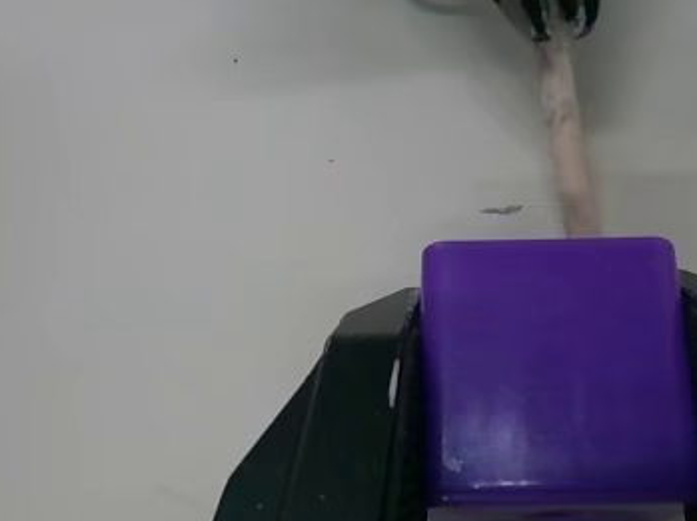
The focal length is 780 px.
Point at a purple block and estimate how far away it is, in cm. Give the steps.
Location: (554, 336)
Edges: (556, 241), (565, 508)
Span in pixels = sqrt((565 - 556)^2 + (508 - 241)^2) = 267 px
Physical span ≈ 2.8 cm
Depth = focal length * physical span / span in pixels = 780 * 2.8 / 267 = 8.2 cm
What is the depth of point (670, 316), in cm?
8.3
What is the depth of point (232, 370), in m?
0.113
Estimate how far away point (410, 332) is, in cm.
8.2
